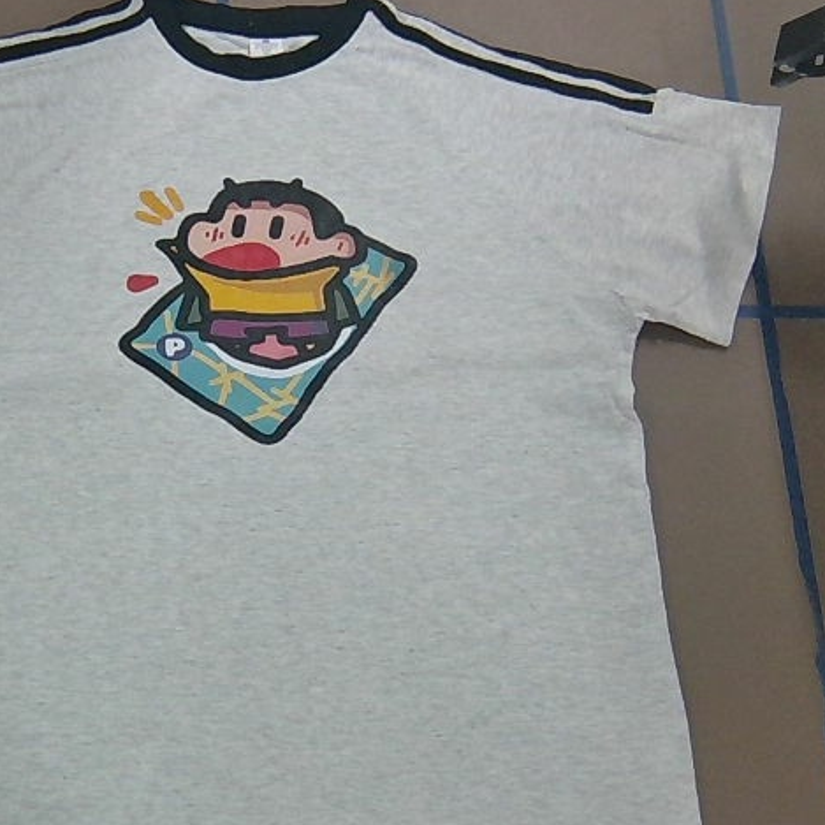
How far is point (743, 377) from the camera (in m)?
0.888
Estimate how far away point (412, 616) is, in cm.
81.7
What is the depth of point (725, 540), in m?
0.843
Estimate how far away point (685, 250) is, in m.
0.915
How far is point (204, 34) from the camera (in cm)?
98.1
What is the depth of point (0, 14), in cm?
98.6
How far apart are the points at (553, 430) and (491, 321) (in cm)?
9.3
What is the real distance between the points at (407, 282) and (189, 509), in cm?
23.6
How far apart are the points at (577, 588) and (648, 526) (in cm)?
6.5
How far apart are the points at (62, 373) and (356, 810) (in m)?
0.357
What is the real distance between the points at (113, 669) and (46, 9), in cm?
53.8
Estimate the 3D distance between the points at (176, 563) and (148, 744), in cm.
12.1
